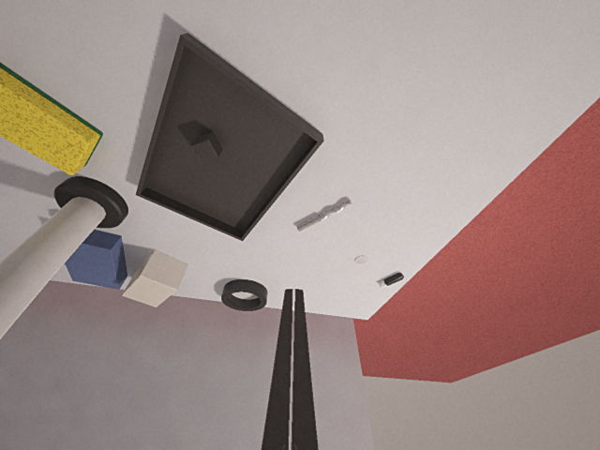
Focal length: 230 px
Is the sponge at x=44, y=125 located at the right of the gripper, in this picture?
Nope
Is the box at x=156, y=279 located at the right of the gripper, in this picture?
Nope
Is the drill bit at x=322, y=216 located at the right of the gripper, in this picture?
Yep
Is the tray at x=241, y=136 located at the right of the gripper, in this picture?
Nope
